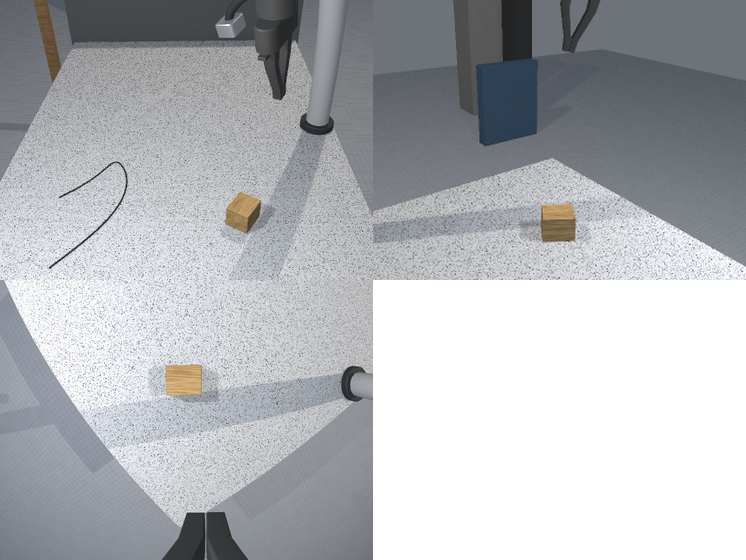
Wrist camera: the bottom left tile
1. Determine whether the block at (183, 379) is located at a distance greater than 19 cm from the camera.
yes
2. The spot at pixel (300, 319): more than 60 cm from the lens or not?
no
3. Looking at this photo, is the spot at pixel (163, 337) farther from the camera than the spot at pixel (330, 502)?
no
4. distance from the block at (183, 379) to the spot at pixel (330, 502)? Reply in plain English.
Roughly 167.3 cm in a straight line.
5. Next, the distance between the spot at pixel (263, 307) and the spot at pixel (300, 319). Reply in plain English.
~9.0 cm
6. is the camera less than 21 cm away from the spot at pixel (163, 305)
no
